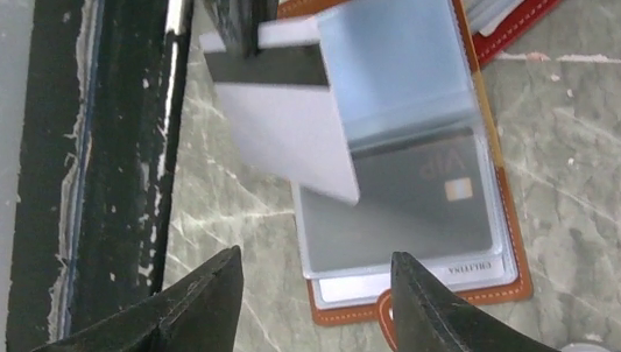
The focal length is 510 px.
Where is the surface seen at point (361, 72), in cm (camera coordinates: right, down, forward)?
(2.3, -4.6, 23.0)

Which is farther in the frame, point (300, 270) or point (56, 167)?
point (56, 167)

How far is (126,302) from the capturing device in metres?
0.306

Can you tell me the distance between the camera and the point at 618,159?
7.94 inches

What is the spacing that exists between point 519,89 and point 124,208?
0.755 ft

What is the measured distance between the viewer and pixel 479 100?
8.82 inches

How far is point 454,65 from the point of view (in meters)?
0.214

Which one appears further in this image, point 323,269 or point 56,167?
point 56,167

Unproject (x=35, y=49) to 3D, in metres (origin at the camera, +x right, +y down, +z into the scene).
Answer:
(-0.179, -0.082, 0.341)

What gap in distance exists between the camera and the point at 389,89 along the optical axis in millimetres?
228

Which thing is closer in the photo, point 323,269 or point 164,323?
point 164,323

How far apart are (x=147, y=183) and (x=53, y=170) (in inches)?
2.88

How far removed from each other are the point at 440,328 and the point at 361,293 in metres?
0.151

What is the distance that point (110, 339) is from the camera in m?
0.082

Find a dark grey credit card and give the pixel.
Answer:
(402, 209)

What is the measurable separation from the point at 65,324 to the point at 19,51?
7.18 inches

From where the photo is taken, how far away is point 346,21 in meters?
0.226

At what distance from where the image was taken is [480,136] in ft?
0.705
